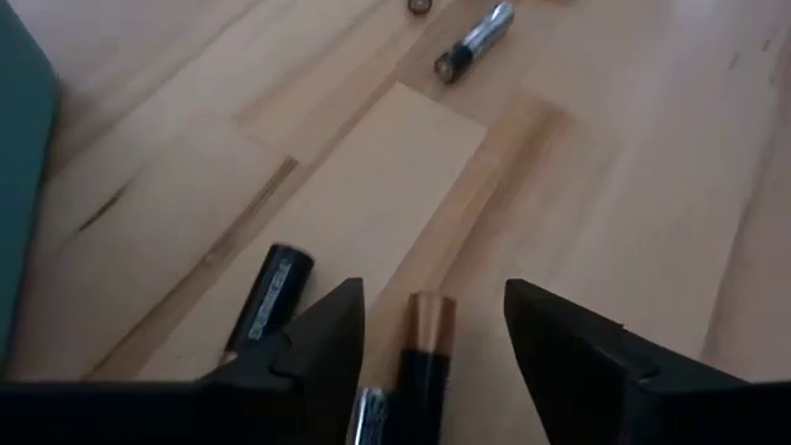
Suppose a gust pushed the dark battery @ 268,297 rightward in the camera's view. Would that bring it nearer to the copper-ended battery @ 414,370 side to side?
Yes.
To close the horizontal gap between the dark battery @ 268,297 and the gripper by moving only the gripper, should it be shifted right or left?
Left.
